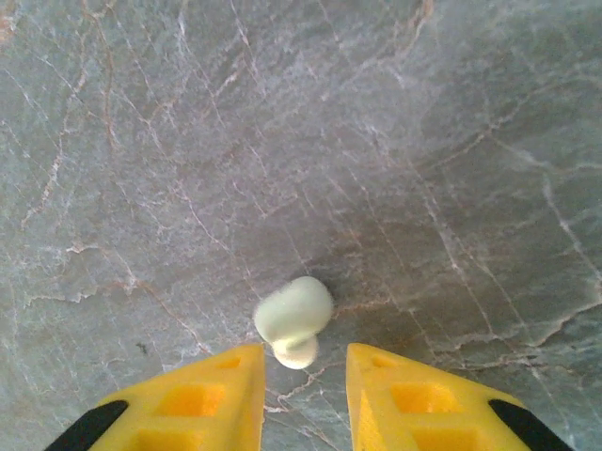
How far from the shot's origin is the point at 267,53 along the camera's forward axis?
0.086m

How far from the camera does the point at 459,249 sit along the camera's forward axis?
79 millimetres

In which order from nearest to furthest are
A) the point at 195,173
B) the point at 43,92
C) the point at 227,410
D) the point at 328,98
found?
the point at 227,410 → the point at 328,98 → the point at 195,173 → the point at 43,92

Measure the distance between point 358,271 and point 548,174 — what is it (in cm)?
4.5

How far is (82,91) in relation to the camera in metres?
0.120

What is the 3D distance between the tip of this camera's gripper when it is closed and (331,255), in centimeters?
2.8

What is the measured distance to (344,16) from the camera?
0.247ft

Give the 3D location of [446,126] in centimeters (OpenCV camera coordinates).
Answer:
(2.8, -1.9, 7.3)

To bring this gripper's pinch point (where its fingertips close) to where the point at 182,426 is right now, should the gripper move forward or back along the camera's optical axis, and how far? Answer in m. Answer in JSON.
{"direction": "back", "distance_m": 0.036}

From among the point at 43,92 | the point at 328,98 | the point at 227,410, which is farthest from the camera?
the point at 43,92

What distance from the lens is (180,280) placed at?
0.414 ft

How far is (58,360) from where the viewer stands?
0.195 meters

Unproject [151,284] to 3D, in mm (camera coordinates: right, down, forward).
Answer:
(-56, 23, 134)

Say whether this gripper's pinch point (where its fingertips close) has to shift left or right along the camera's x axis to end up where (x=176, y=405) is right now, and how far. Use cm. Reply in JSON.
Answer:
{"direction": "left", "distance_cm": 2.5}

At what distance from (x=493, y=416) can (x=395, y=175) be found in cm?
4.8

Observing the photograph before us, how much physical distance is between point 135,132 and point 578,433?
0.139 m

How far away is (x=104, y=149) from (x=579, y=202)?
0.133 metres

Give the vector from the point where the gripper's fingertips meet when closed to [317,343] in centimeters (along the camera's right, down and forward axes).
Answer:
(0.3, -0.1, 1.2)

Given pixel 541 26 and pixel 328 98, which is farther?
pixel 328 98

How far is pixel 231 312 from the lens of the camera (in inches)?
4.68

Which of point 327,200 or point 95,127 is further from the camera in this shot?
point 95,127

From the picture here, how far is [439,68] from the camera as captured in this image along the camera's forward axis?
7.0 cm

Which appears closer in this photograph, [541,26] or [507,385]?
[541,26]

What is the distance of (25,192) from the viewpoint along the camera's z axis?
157 mm

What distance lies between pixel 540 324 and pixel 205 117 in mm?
94

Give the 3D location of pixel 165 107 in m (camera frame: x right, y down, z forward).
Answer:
(-0.040, -0.033, 0.105)
